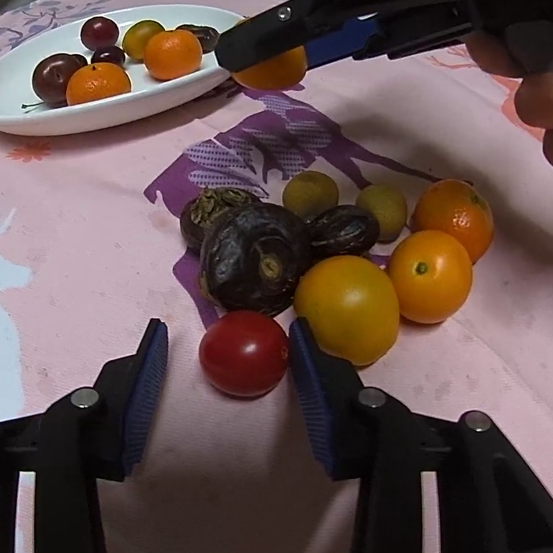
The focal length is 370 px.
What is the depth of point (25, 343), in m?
0.136
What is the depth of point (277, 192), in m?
0.193
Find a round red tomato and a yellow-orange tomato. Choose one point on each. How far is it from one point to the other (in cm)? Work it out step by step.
Round red tomato: pixel (243, 351), depth ≈ 11.1 cm
Yellow-orange tomato: pixel (431, 270), depth ≈ 11.9 cm
Difference across the image ≈ 7.4 cm
Depth difference = 11.9 - 11.1 = 0.8 cm
Total distance = √(difference across the image² + depth difference²) = √(7.4² + 0.8²) = 7.4 cm
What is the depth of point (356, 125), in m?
0.231
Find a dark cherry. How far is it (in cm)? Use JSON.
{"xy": [51, 75], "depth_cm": 22.7}
